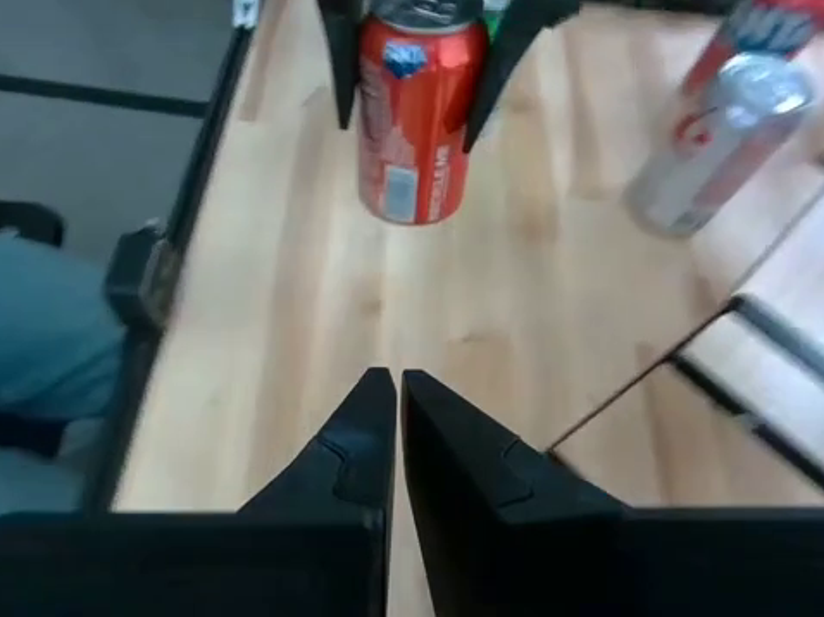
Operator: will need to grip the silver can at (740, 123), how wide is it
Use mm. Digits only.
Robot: 62
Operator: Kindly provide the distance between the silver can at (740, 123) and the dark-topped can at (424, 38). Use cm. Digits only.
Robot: 23.2
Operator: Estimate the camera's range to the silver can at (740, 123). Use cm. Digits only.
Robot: 34.7
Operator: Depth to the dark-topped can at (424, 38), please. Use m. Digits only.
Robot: 0.247
